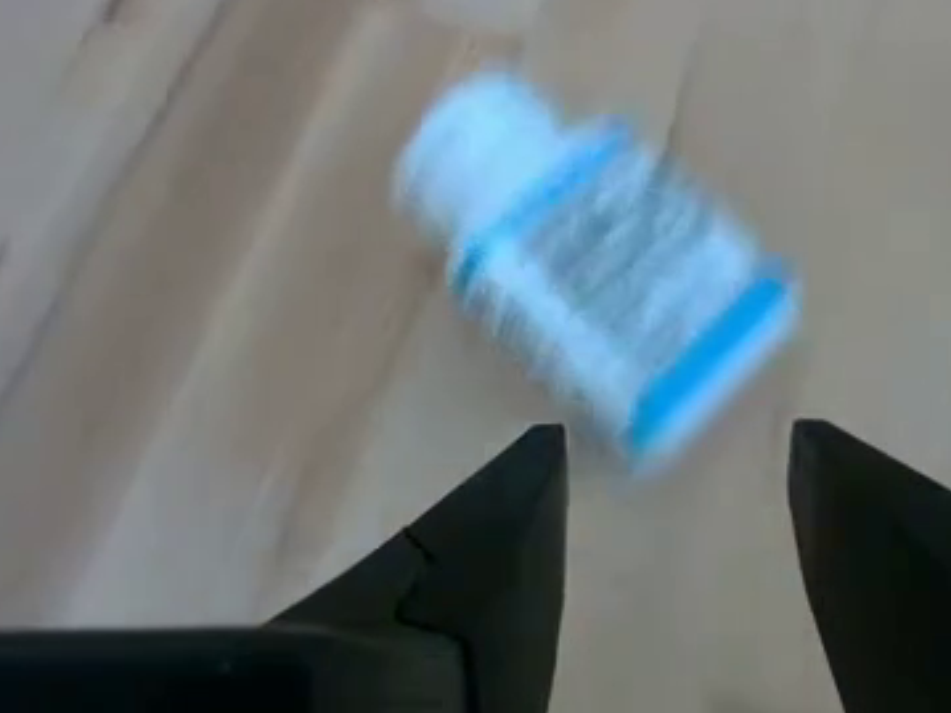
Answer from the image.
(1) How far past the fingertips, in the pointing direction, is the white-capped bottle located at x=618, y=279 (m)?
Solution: 0.067
